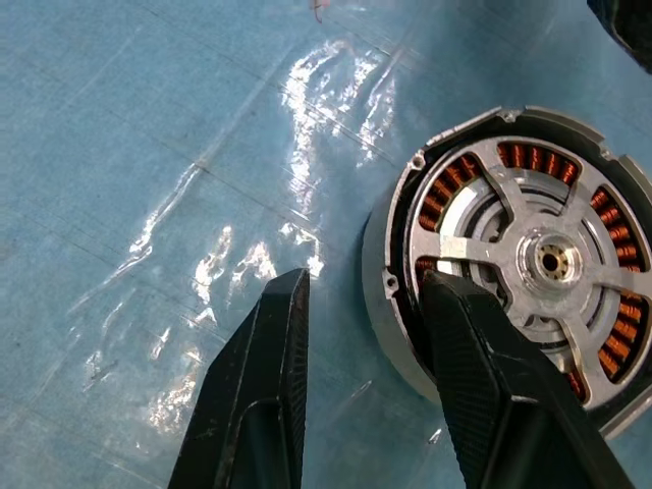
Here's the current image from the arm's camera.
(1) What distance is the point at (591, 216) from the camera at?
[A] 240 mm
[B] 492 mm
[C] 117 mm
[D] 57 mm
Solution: [C]
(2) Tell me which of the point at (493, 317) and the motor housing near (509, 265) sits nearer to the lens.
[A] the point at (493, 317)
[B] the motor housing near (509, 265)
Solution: [A]
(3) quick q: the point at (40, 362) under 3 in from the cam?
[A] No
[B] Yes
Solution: [A]
